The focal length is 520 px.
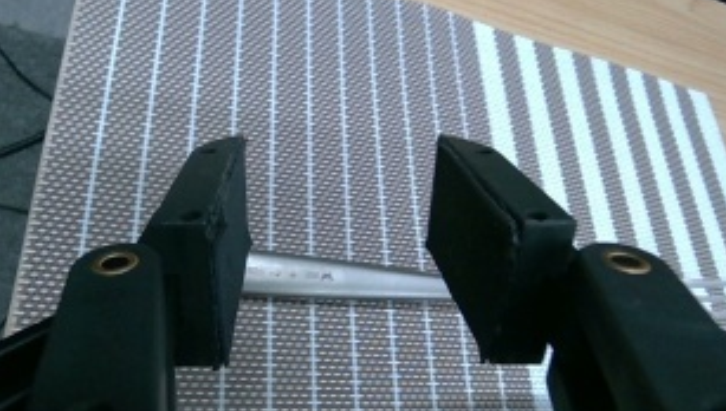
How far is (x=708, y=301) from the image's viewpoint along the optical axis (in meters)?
0.228

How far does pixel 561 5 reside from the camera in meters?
0.266

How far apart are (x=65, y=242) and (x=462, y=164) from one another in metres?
0.102

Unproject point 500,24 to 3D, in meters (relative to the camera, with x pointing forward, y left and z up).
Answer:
(0.238, -0.061, 0.082)

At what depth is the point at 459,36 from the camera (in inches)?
8.73

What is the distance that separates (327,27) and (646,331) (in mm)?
159

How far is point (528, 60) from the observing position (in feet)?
0.776

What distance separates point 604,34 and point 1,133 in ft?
2.633

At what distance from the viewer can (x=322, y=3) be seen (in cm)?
19.6

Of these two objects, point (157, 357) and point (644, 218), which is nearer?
point (157, 357)

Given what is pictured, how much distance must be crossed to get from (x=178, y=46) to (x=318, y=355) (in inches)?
4.24

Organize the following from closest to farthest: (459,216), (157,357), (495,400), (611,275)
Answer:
(157,357) → (611,275) → (459,216) → (495,400)

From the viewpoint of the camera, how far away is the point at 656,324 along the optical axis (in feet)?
0.221

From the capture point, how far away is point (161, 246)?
0.250ft

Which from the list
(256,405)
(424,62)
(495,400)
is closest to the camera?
(256,405)

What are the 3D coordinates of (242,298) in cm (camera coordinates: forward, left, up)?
(14.3, 3.4, -2.7)

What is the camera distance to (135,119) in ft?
0.483

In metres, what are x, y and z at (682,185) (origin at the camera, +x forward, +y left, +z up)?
(0.251, -0.146, 0.009)

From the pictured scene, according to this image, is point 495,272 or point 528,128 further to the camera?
point 528,128

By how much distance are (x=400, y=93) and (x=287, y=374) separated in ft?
0.364

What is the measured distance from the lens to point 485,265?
0.296 feet

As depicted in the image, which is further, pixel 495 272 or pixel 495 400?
pixel 495 400

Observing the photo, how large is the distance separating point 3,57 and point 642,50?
34.51 inches
